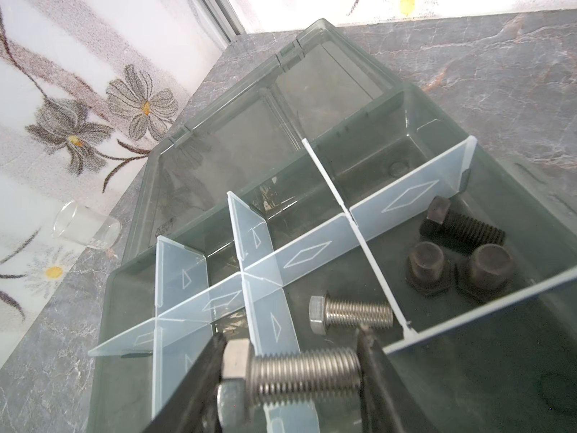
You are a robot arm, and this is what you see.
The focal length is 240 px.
From where the picture was taken, the surface at (254, 367) is about 82mm away.
The camera's distance to the silver bolt at (305, 369) comes out to 80mm.
The surface at (224, 220) has a depth from the camera of 214mm.
From where the picture was taken, the surface at (29, 134) is about 326mm away.
From the viewpoint of this photo, the surface at (436, 33) is 228mm away.
In the real scene, the surface at (254, 367) and the silver bolt at (305, 369) are separated by 17mm, point to point.
Of the two, the surface at (300, 332) and the surface at (118, 281), the farther is the surface at (118, 281).
Relative to the camera, the surface at (258, 235) sits at a depth of 197mm.
